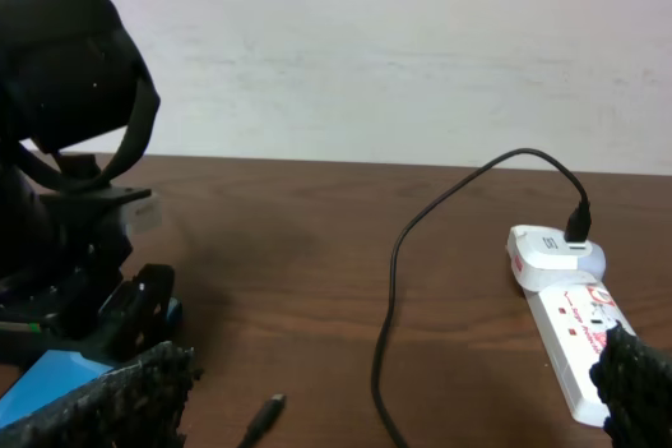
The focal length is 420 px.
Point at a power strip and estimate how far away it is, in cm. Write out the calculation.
Location: (557, 268)
Edges: (541, 333), (615, 302)
Size in the image = √((615 - 541)² + (333 - 302)²) = 80 px
Actual size ≈ 6.1 cm
Depth = focal length × actual size / size in the image = 420 × 6.1 / 80 = 32.0 cm
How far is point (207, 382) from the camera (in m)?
0.285
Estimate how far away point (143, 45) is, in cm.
54.2
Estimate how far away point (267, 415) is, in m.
0.260
